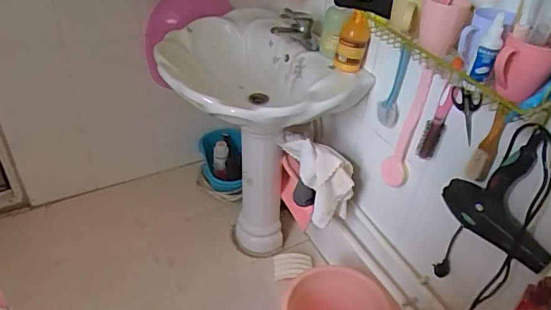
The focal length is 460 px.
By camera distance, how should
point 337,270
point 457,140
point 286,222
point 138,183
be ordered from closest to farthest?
point 457,140 < point 337,270 < point 286,222 < point 138,183

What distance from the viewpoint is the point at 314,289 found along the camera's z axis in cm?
144.0

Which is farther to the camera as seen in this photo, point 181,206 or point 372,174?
point 181,206

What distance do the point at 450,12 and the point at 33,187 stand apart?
1.540m

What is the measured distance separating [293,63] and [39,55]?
82.7 cm

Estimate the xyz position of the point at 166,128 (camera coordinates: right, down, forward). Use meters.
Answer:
(-0.439, -0.107, 1.887)

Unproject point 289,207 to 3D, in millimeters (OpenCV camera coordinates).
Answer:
(54, 191, 1692)

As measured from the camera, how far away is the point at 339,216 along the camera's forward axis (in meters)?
1.400

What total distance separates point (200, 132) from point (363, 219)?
796mm

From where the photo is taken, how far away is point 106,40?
1.478 metres

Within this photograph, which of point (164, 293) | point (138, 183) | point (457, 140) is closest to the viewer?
point (457, 140)

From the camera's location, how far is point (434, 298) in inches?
48.43

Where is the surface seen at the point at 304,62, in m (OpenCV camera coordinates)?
(0.080, -0.251, 1.255)

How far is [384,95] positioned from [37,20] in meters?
1.050

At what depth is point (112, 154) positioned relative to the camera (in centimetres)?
181.5

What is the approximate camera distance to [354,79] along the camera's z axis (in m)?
1.168

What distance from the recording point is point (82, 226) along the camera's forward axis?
1.799 m

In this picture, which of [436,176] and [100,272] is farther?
[100,272]

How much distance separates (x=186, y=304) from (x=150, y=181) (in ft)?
1.955

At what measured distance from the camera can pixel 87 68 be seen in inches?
60.56

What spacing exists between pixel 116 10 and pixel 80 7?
0.101 meters

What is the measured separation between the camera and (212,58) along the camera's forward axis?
1.331 metres
